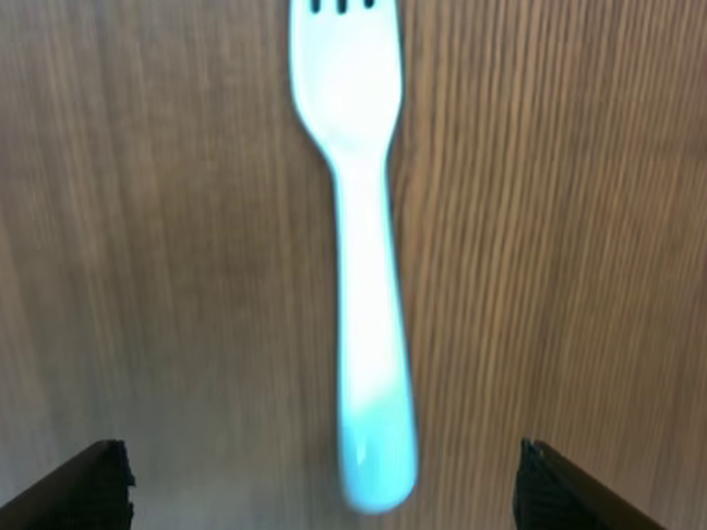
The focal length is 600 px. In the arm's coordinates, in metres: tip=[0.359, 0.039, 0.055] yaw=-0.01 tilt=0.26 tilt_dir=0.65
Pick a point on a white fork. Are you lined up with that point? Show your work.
White fork: pixel (344, 43)
Spot straight below the gripper: (268, 307)
Offset right in the picture ≈ 0.018 m
Offset up in the picture ≈ 0.067 m
Picture right, in the arm's axes = (cos(yaw), sin(yaw)) = (cos(-0.01), sin(-0.01)) = (1.000, -0.010)
Picture up, in the arm's axes = (-sin(yaw), cos(yaw)) = (0.010, 1.000)
Move = offset right × picture right + offset up × picture up = 0.018 × (1.000, -0.010) + 0.067 × (0.010, 1.000) = (0.019, 0.067) m
New position = tip + move = (0.359, 0.039) + (0.019, 0.067) = (0.378, 0.106) m
Distance to move = √(0.019² + 0.067²) = 0.070 m
Lined up (within 0.02 m)? 0.070 ≥ 0.02, so no
